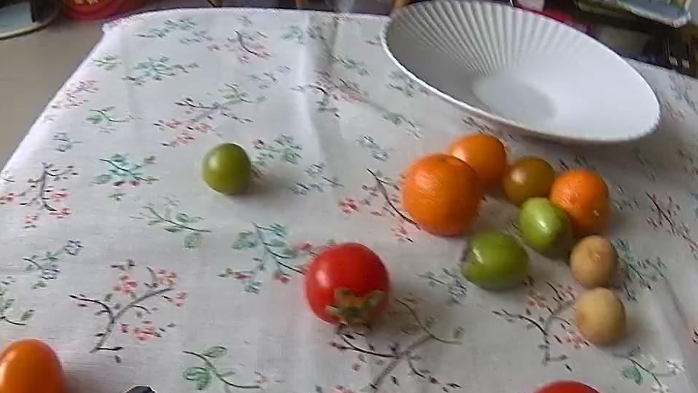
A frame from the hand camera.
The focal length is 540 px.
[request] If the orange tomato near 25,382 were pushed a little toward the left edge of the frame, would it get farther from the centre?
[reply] yes
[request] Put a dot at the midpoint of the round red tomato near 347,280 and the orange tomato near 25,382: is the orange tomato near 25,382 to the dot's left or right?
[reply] left
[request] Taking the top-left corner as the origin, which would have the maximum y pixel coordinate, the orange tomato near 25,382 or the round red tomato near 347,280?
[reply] the orange tomato
